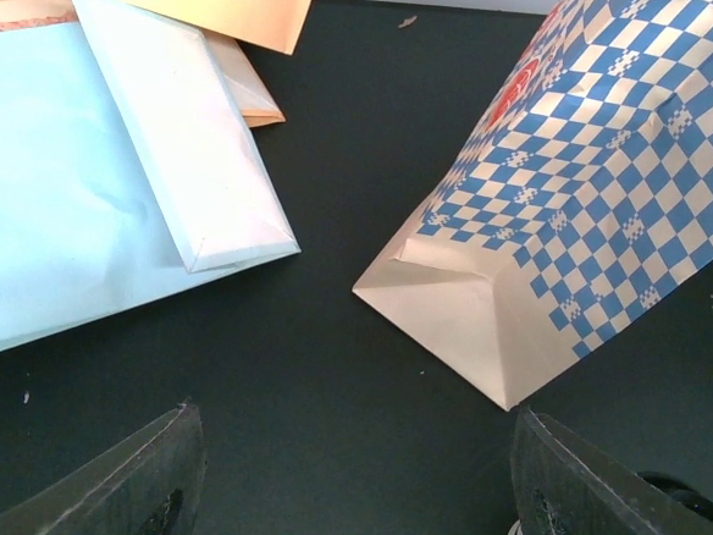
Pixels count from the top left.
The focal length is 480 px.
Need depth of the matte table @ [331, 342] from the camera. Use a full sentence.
From the viewpoint of this photo, the matte table @ [331, 342] is 14 inches away.

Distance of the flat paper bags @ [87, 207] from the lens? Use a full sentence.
Measured from the camera, the flat paper bags @ [87, 207] are 12 inches away.

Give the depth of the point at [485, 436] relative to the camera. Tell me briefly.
The point at [485, 436] is at a depth of 14 inches.

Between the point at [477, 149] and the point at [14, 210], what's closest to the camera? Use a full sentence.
The point at [477, 149] and the point at [14, 210] differ in depth, and the closer of them is the point at [477, 149].

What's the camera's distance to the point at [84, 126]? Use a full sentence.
The camera is separated from the point at [84, 126] by 13 inches.

